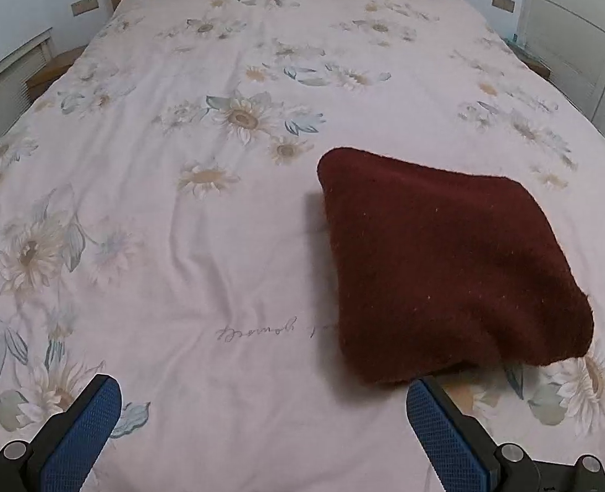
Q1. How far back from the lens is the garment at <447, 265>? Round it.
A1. Around 25 cm.

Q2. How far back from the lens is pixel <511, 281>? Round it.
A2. Around 25 cm.

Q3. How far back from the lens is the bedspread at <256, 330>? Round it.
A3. Around 28 cm.

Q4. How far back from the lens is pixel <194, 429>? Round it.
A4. Around 23 cm.

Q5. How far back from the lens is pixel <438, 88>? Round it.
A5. Around 62 cm.

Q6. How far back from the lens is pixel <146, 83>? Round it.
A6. Around 62 cm.

